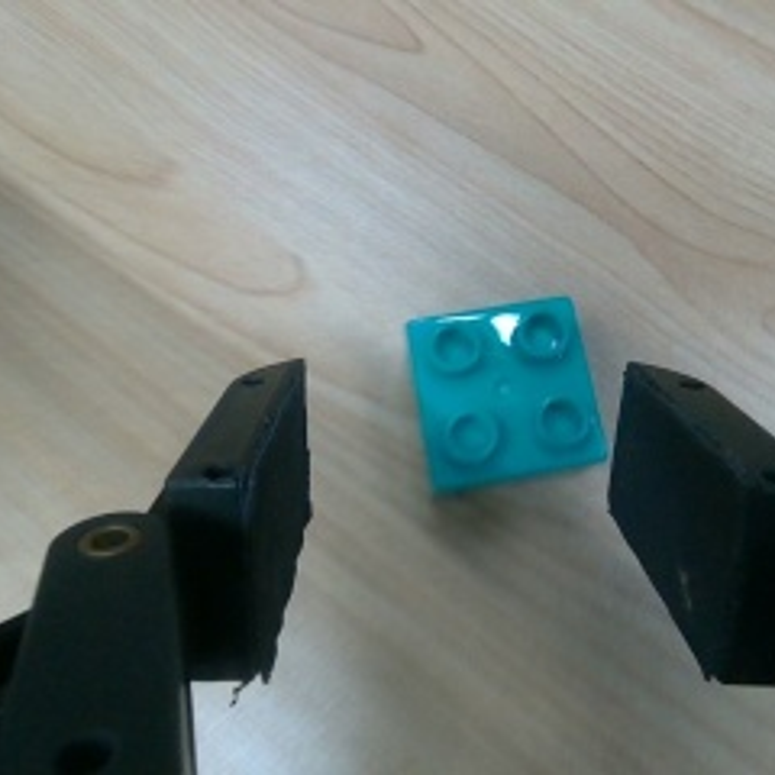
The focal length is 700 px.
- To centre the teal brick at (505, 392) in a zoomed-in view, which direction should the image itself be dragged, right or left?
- Left.
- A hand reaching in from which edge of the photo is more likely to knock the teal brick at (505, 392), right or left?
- Right.
